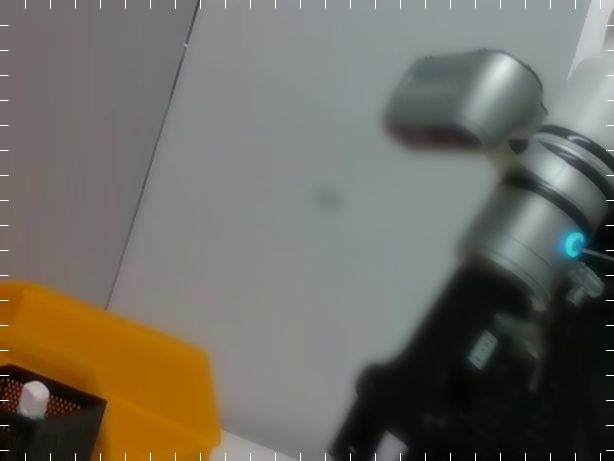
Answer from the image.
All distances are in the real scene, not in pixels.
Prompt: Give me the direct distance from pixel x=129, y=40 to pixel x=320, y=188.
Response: It's about 24.0 centimetres.

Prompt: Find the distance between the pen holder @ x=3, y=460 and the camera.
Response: Approximately 47.2 centimetres.

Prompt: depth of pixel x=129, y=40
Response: It's roughly 83.7 centimetres from the lens.

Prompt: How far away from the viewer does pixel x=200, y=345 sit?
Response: Around 94.2 centimetres.

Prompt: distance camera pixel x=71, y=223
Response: Pixel x=71, y=223 sits about 84.1 centimetres away.

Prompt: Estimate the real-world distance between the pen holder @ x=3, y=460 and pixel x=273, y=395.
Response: Somewhere around 47.6 centimetres.

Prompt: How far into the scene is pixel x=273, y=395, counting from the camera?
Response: About 92.9 centimetres from the camera.

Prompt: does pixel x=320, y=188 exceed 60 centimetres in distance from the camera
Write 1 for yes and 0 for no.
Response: 1

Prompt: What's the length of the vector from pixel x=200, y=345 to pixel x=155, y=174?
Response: My estimate is 18.8 centimetres.

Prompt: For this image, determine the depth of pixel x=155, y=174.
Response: The depth is 94.3 centimetres.

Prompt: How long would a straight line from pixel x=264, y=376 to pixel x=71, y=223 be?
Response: It's about 25.6 centimetres.

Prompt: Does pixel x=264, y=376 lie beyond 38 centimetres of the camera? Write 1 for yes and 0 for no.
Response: 1

